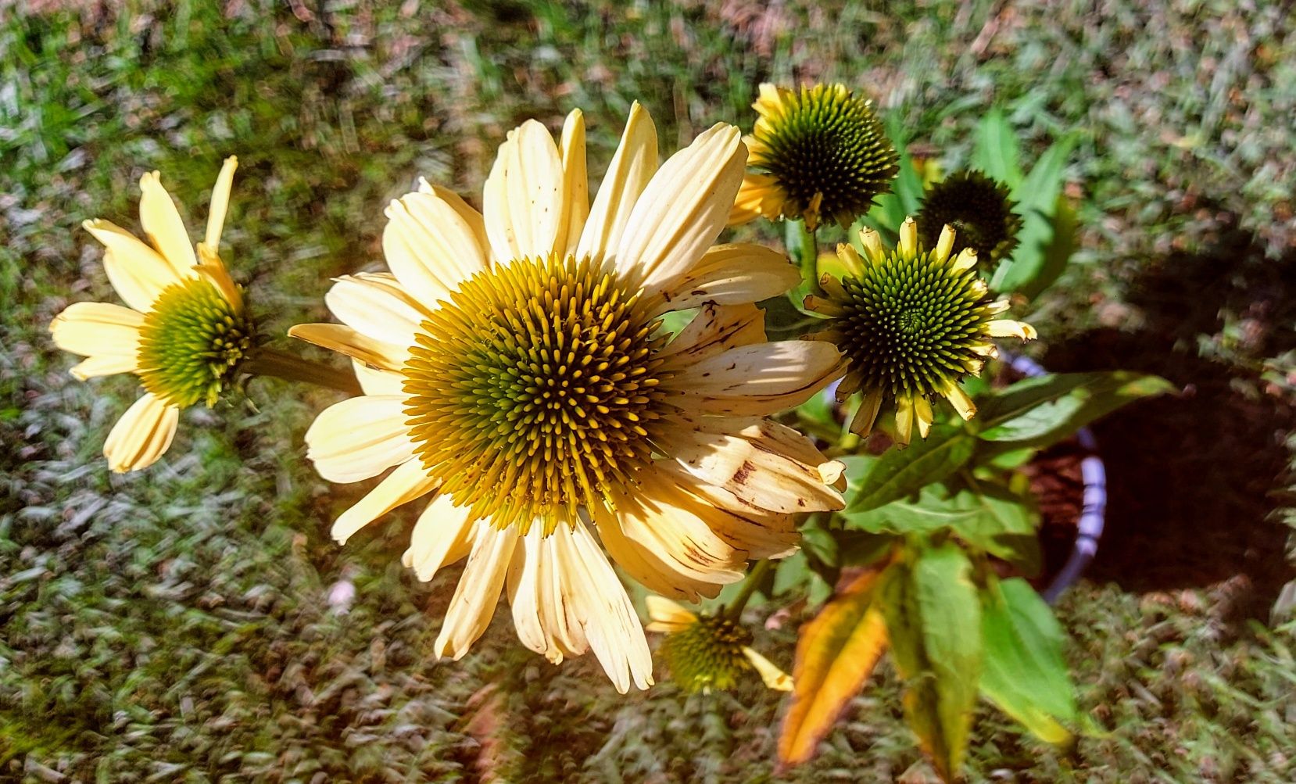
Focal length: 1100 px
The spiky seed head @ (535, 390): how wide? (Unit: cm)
4.6 cm.
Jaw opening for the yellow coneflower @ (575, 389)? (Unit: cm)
9.2 cm.
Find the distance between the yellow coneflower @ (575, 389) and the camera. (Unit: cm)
19.0 cm.
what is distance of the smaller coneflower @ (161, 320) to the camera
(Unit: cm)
23.1 cm.
